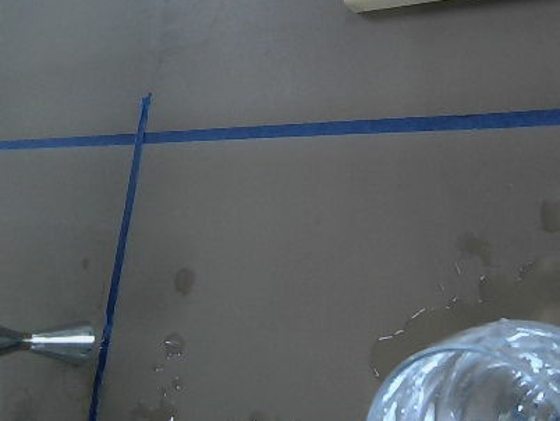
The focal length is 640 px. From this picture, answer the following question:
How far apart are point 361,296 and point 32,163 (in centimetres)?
41.1

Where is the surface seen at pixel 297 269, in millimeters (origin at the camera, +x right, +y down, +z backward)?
(12, 42, -454)

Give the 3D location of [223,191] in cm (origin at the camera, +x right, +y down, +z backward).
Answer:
(-4.4, -1.5, -51.0)

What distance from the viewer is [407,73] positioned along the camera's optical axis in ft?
1.40

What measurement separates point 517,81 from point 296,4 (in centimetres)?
19.7

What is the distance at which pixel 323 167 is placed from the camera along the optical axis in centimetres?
45.5

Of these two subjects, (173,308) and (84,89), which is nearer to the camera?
(173,308)

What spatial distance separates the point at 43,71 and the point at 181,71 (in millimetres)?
209

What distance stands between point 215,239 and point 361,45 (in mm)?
184

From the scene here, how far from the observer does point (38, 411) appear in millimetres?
600

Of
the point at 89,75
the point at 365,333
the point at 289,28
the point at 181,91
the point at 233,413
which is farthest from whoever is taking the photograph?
the point at 89,75

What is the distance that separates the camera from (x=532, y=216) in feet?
1.18

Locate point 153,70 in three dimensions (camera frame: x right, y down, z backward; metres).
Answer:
(-0.112, -0.126, -0.589)

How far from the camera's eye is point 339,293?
0.43 metres

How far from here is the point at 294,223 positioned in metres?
0.46

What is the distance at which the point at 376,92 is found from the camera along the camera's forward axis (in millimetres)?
439

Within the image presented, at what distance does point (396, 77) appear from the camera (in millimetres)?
431

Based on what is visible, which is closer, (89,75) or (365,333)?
(365,333)

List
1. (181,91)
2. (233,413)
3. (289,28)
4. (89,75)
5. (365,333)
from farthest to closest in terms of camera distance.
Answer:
(89,75), (181,91), (289,28), (233,413), (365,333)

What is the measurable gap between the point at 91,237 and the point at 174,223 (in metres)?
0.10

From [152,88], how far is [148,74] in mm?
17

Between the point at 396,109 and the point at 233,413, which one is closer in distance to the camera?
the point at 396,109

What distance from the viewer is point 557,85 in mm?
362
